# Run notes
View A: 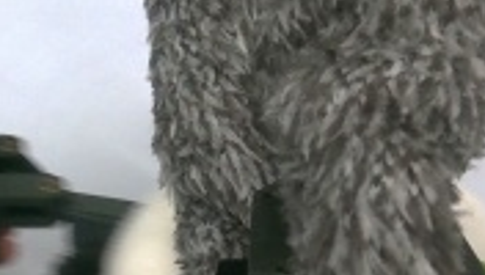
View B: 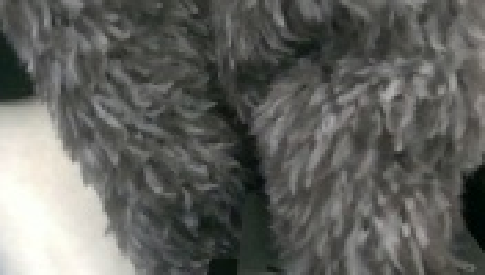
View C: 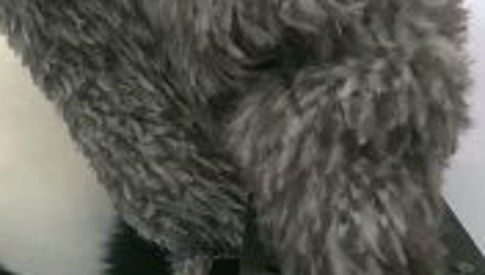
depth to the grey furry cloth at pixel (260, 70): 3.3 in
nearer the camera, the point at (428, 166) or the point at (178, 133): The point at (428, 166)
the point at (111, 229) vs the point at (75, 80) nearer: The point at (75, 80)
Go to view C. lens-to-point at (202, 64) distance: 3.5 in
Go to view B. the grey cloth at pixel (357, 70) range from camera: 3.0 in
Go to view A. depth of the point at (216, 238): 4.2 in
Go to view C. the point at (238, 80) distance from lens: 3.4 in
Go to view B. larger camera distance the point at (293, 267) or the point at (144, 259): The point at (144, 259)
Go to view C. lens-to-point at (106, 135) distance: 3.9 in
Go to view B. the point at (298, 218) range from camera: 2.9 in
